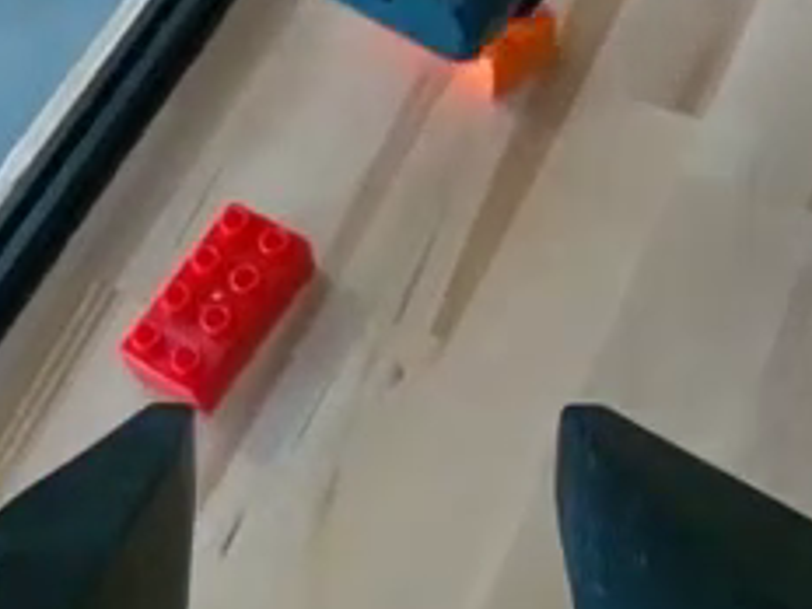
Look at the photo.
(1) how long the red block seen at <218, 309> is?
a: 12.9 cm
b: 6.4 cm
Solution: b: 6.4 cm
